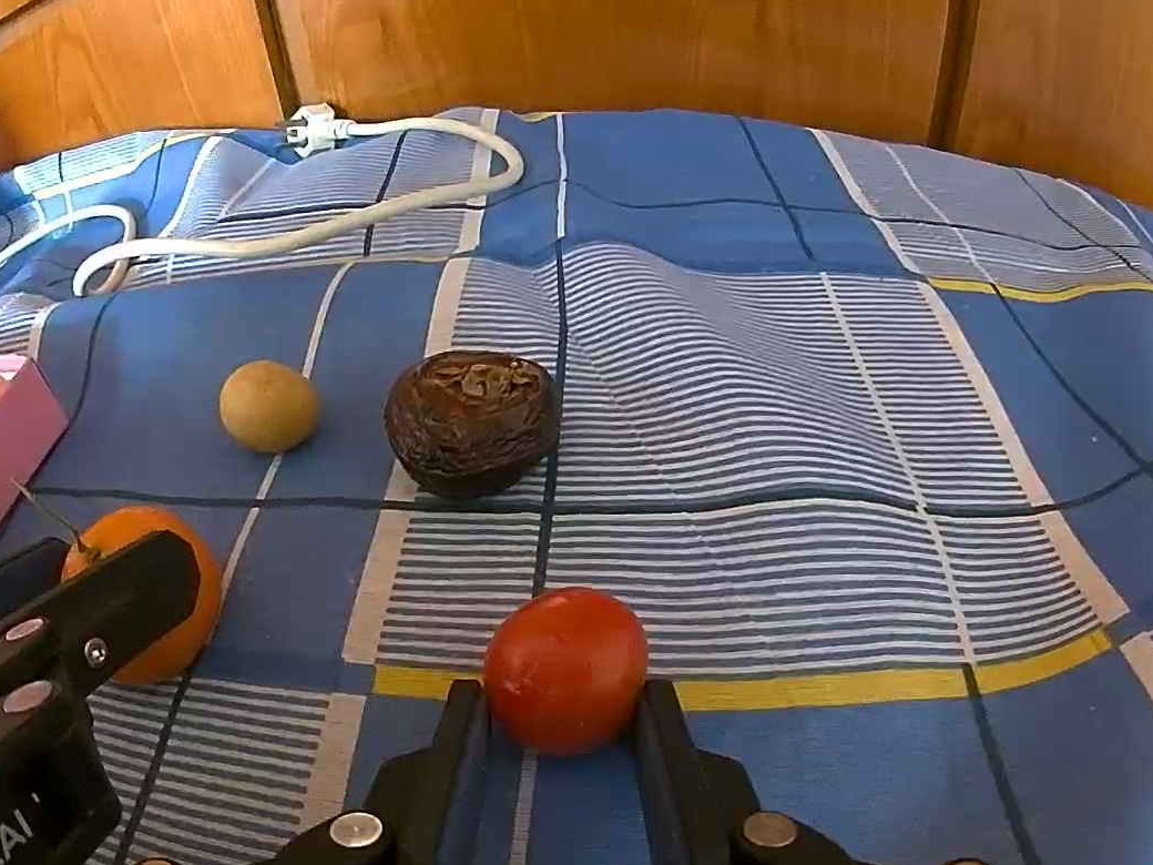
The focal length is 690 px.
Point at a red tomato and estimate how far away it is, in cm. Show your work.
Position in the image: (567, 671)
Endpoints: (535, 752), (593, 589)
Apparent size = √((593 - 535)² + (752 - 589)²) = 173 px
True size ≈ 3.0 cm
Depth = focal length × true size / apparent size = 690 × 3.0 / 173 = 12.0 cm
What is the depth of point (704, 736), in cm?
12.2
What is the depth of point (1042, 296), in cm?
21.2
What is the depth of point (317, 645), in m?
0.140
